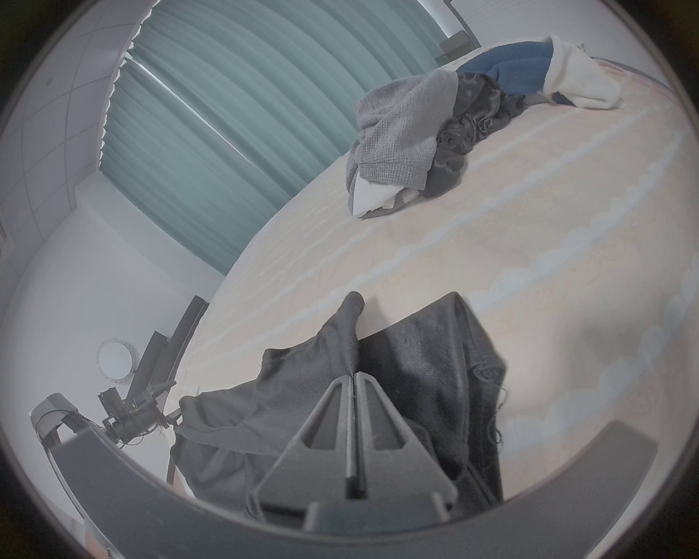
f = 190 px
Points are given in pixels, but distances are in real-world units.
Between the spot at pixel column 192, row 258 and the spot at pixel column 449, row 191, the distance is 111.7 inches.
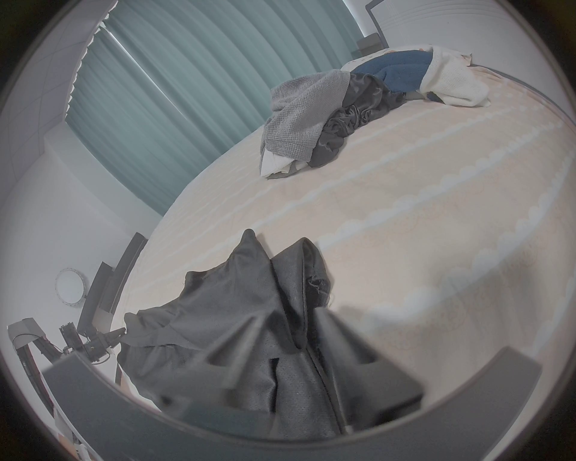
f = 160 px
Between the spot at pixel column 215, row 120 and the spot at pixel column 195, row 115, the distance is 8.2 inches.
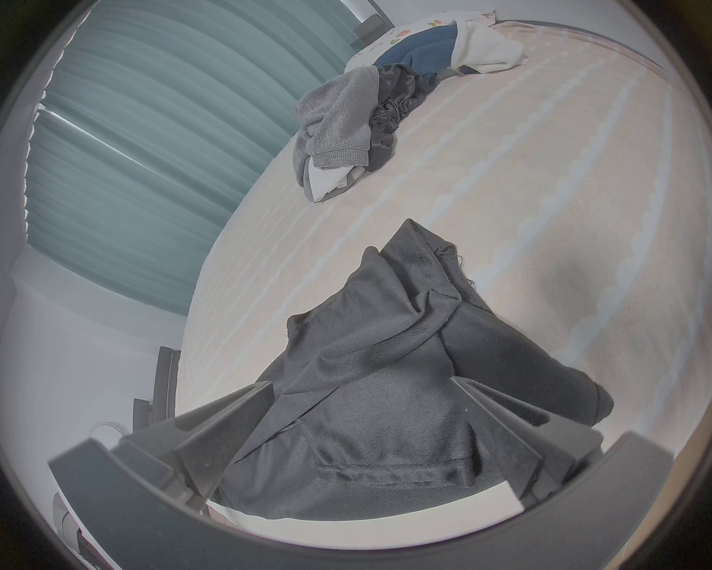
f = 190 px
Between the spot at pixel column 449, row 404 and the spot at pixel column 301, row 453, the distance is 6.4 inches.
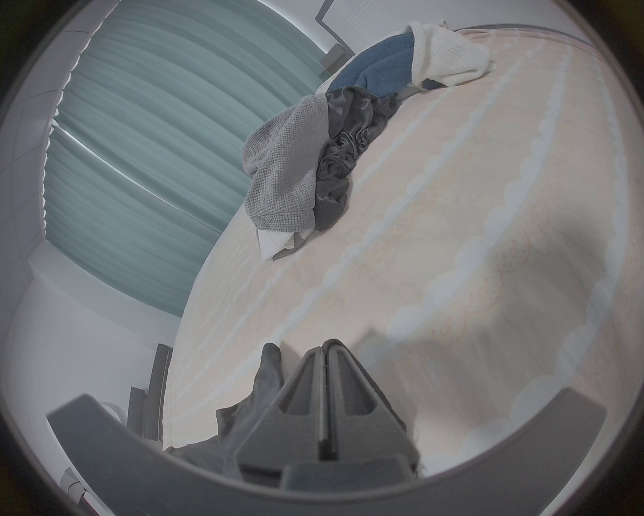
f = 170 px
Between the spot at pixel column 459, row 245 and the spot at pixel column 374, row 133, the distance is 8.7 inches.
